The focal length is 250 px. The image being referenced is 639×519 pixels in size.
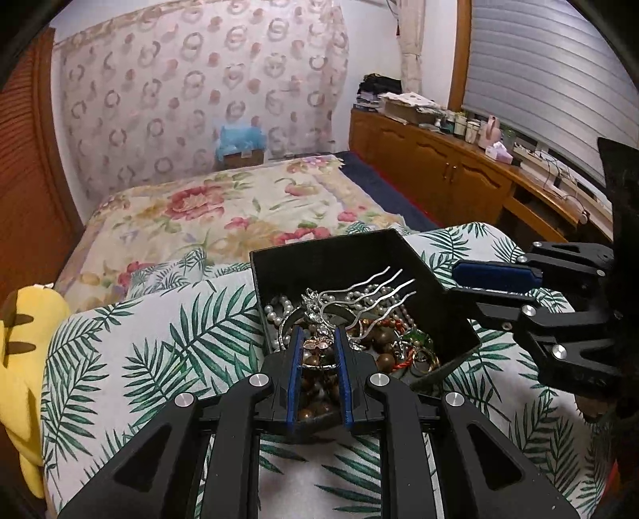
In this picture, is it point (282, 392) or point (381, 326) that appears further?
point (381, 326)

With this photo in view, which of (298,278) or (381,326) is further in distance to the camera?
(298,278)

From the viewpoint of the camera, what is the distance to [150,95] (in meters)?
1.080

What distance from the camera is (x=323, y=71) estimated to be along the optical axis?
1.466m

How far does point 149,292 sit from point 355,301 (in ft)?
1.842

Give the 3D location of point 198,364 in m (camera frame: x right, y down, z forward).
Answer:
(-0.096, 0.074, 0.169)

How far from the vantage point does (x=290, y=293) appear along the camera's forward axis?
212mm

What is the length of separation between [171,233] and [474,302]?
889 millimetres

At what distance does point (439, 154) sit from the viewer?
1234 millimetres

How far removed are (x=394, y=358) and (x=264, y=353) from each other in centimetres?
9.9

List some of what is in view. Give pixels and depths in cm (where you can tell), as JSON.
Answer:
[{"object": "small gold-coloured earring", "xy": [318, 343], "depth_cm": 15.4}, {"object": "palm-leaf cloth", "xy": [168, 351], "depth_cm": 17.3}, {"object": "black box", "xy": [459, 319]}, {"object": "silver hair comb", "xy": [372, 288], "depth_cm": 20.1}]

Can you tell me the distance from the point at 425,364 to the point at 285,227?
0.675 metres

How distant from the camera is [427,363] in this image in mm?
172

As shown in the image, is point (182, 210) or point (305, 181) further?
point (305, 181)

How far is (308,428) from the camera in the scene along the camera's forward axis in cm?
11.5

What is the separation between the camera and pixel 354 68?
1.542m

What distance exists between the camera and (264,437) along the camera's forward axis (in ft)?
0.445

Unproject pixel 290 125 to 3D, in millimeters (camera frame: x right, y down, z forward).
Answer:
(-226, -1173, 1722)
